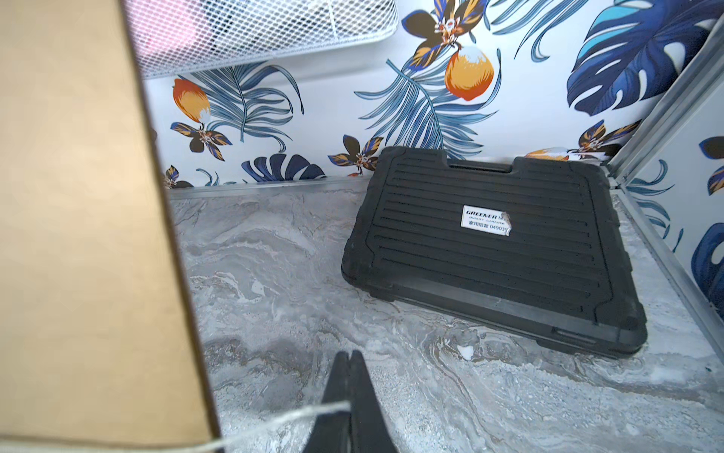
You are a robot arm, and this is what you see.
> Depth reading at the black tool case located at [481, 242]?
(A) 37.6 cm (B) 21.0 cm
(A) 37.6 cm
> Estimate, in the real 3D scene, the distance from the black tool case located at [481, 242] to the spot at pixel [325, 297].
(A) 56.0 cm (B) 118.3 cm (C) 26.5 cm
(C) 26.5 cm
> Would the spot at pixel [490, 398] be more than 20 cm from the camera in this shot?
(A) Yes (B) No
(A) Yes
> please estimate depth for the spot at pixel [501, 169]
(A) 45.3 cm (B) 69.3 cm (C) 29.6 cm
(A) 45.3 cm
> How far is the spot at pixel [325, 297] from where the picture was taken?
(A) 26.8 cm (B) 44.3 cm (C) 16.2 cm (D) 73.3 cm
(B) 44.3 cm
